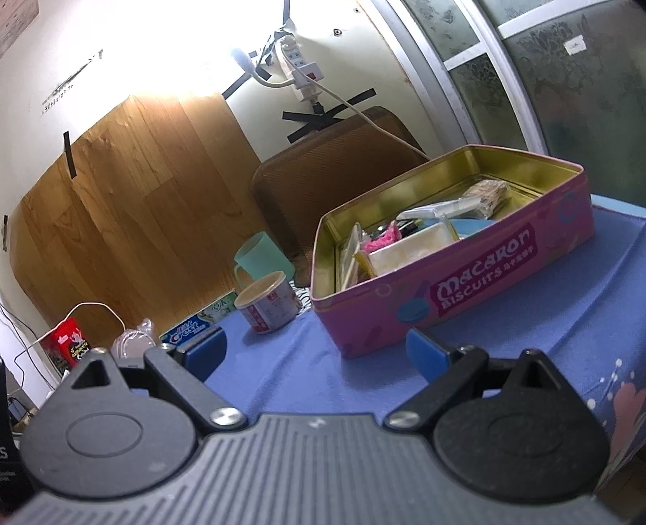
measured depth of the point at x=551, y=302: 19cm
distance from camera to the point at x=342, y=248: 51cm
farther object (the point at x=410, y=275 | the point at x=200, y=104): the point at x=200, y=104
Distance (the point at x=426, y=284, the point at x=200, y=104): 60cm
d(the point at x=551, y=302, the point at x=410, y=275): 13cm
